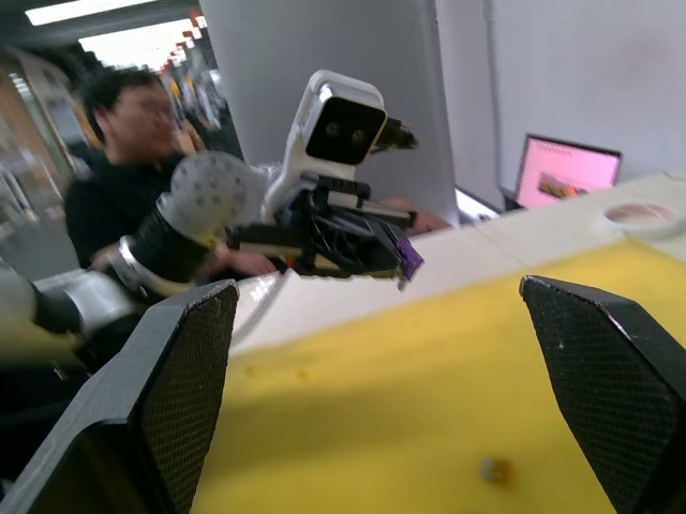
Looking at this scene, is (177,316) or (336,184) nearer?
(177,316)

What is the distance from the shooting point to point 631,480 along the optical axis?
66 mm

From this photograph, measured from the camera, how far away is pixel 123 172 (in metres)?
1.075

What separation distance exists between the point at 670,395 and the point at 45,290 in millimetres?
376

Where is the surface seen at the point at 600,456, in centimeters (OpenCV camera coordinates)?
(4.5, 3.6, 7.4)

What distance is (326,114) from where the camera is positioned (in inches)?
9.63

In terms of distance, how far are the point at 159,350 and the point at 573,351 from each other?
0.077m

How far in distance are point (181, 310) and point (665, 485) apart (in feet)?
0.268

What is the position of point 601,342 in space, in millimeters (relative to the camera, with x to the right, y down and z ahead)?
(45, 15, 74)

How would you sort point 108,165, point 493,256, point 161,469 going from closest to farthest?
point 161,469 → point 493,256 → point 108,165

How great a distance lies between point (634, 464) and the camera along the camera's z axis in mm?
66

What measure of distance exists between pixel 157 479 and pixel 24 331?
30.1 cm

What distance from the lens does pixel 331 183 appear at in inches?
10.37

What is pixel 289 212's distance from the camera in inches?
10.11

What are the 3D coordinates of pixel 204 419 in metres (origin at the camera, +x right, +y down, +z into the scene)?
(-0.027, 0.031, 0.078)

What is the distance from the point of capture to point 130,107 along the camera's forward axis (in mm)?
994

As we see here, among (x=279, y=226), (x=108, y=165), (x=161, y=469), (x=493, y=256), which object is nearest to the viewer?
(x=161, y=469)

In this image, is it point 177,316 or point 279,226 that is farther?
point 279,226

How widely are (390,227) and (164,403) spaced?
17.4 centimetres

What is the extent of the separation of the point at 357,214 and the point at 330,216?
16 mm

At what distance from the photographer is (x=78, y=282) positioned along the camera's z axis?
13.17 inches

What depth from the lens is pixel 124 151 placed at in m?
1.048

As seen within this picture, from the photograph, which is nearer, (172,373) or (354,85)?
(172,373)
